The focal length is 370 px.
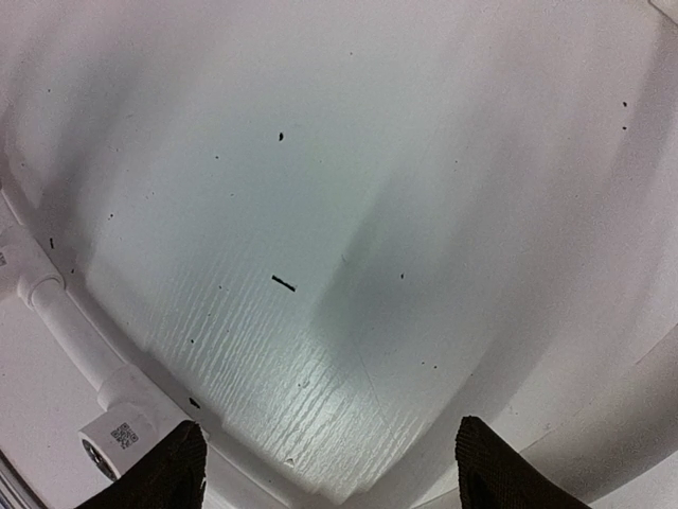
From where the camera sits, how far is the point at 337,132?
17.8cm

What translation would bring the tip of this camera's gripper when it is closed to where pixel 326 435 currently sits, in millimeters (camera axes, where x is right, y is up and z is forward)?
(-5, -42, 80)

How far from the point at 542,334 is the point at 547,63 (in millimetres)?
144

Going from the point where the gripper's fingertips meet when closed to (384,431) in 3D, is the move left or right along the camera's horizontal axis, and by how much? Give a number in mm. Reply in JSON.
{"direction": "right", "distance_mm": 24}

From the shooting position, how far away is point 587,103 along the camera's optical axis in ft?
0.495

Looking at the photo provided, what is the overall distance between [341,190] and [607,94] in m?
0.161

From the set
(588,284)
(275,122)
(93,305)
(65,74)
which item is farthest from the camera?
(65,74)

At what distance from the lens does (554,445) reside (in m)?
0.146

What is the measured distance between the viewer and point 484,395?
0.158 metres

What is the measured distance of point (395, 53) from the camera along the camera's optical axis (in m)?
0.173

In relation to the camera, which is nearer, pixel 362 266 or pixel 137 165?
pixel 362 266

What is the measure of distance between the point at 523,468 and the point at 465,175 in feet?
0.440

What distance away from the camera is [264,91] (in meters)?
0.187

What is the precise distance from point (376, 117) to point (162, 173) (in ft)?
0.418

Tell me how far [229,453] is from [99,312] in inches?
4.87

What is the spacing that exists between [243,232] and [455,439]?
0.152 m

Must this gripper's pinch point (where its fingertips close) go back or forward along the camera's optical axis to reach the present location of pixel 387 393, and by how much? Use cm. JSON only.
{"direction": "forward", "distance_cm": 7.4}

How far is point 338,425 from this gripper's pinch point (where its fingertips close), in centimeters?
8.6

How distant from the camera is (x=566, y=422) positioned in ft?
0.486

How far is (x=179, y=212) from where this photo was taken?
0.195 meters

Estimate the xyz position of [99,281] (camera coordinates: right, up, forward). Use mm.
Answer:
(-153, -17, 207)

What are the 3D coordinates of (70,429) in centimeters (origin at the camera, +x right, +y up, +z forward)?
(-20.4, -13.7, 21.3)

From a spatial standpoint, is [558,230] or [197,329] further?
[197,329]

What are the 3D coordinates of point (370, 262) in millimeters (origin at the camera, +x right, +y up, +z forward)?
(18, -3, 172)

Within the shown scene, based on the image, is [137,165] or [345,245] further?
[137,165]

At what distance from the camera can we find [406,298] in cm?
16.8

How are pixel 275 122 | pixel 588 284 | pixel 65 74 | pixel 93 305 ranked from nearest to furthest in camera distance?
pixel 588 284 < pixel 275 122 < pixel 93 305 < pixel 65 74
